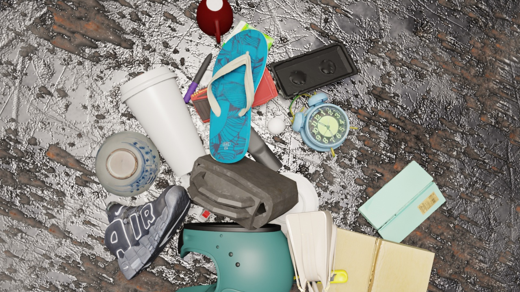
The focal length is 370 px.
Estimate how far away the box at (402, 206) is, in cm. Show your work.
Opposite edges: (375, 228), (432, 177)
Real size across the line of sight ~ 18.6 cm
Size in pixels = sqrt((432 - 375)**2 + (228 - 177)**2) = 76 px
Depth = focal length * real size / size in pixels = 370 * 18.6 / 76 = 90.6 cm
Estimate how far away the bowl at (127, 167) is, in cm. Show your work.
Opposite edges: (127, 130), (127, 197)
Real size across the line of sight ~ 14.7 cm
Size in pixels = 197 - 130 = 67 px
Depth = focal length * real size / size in pixels = 370 * 14.7 / 67 = 81.2 cm
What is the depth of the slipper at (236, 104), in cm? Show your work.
Opposite edges: (249, 29), (221, 162)
Real size across the line of sight ~ 27.9 cm
Size in pixels = sqrt((249 - 221)**2 + (162 - 29)**2) = 136 px
Depth = focal length * real size / size in pixels = 370 * 27.9 / 136 = 75.9 cm
